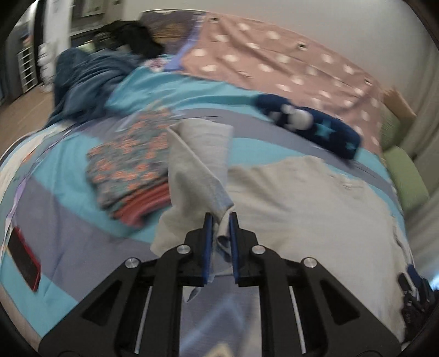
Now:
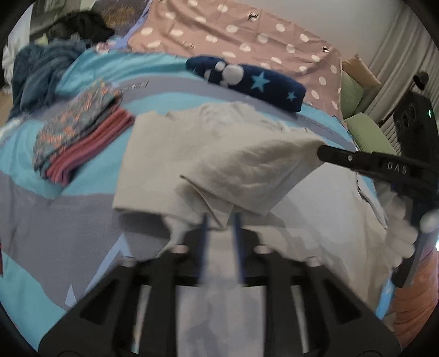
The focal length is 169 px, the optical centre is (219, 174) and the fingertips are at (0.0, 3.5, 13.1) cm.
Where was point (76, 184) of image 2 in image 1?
[152, 231]
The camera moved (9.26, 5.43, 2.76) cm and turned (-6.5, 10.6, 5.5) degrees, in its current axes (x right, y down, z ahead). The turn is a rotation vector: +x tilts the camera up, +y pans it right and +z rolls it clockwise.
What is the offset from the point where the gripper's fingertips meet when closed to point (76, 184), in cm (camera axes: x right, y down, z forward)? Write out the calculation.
Same point in image 1: (152, 231)
Lens distortion: too large to triangulate
Depth by eye: about 18.8 cm
Right of the camera: about -21.8 cm
Down from the camera: about 1.5 cm
Offset = (right, down, depth) - fingertips = (-21.8, 1.5, 18.8) - (0.0, 3.5, 13.1) = (-21.8, -2.0, 5.7) cm
Between the fingers? no
